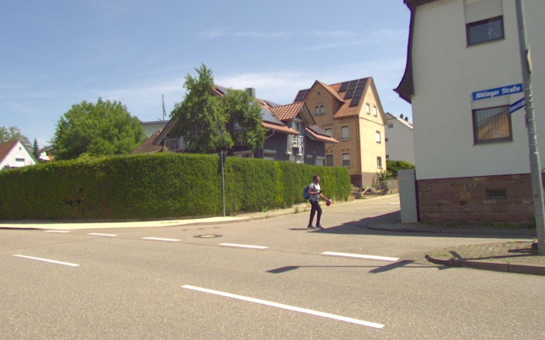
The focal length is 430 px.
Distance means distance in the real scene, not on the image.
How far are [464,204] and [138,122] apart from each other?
65208 millimetres

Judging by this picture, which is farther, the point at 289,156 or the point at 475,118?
the point at 289,156

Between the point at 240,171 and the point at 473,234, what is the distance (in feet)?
41.8

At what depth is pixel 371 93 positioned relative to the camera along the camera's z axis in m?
54.1

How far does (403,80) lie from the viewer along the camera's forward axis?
13858 millimetres

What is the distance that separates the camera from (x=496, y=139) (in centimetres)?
1295

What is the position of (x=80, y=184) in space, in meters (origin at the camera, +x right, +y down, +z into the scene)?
(-8.47, 0.62, 18.25)

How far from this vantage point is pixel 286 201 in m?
26.8

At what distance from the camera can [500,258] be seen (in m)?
7.26

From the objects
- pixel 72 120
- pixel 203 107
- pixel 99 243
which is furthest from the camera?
pixel 72 120

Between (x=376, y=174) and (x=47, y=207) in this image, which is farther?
(x=376, y=174)

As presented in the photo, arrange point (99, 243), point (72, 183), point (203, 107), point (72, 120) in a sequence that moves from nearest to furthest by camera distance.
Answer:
1. point (99, 243)
2. point (72, 183)
3. point (203, 107)
4. point (72, 120)

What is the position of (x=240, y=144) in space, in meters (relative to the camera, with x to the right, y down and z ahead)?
(-2.18, -1.66, 28.87)

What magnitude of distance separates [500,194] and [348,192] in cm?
2324

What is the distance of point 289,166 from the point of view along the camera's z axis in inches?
1074

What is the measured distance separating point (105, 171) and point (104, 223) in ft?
7.36

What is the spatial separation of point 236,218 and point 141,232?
670 cm

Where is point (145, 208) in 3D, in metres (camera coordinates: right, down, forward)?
(-5.59, 1.66, 18.37)

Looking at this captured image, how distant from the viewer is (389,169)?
59.7m

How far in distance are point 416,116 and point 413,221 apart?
3.22 metres

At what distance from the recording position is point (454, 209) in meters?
13.3

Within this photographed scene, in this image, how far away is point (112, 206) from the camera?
18.2m

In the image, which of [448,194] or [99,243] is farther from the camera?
[448,194]
